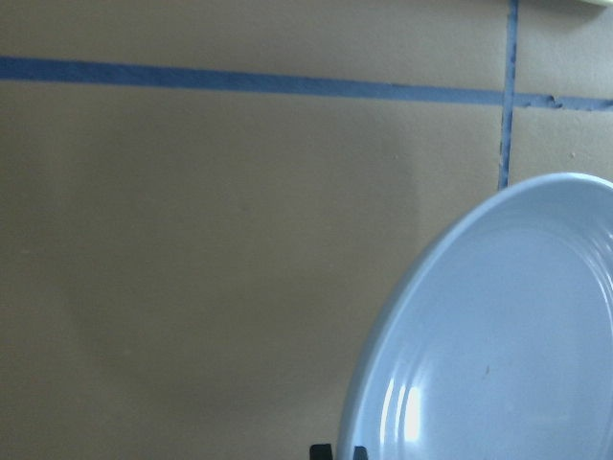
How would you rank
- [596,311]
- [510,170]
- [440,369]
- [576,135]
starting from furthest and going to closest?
[576,135] > [510,170] > [596,311] > [440,369]

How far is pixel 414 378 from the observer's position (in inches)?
7.28

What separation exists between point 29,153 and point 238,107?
3.88 inches

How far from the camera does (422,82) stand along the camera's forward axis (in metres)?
0.282

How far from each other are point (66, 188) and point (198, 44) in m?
0.093

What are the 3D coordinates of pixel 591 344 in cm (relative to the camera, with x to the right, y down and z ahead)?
(13.9, 5.5, 21.7)

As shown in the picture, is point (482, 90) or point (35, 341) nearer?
point (35, 341)

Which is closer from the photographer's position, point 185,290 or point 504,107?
point 185,290

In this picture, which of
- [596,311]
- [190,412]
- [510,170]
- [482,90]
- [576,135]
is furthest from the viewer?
[576,135]

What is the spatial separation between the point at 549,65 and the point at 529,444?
0.878 ft

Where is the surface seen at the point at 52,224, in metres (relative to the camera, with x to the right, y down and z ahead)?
(-0.115, -0.004, 0.201)

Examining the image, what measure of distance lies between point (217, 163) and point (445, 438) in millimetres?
167

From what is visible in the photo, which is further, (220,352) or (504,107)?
(504,107)

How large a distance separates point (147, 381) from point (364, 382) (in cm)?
12.5

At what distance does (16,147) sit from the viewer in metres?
0.190

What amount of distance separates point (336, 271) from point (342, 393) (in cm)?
8.1

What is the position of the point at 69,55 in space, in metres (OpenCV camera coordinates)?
(-0.104, -0.078, 0.194)

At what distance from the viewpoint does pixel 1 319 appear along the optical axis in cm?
19.7

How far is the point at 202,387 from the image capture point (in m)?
0.244

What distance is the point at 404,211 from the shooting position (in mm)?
289

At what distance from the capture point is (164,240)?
22.4cm

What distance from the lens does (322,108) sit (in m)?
0.253

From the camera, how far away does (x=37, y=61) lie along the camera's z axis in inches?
7.46
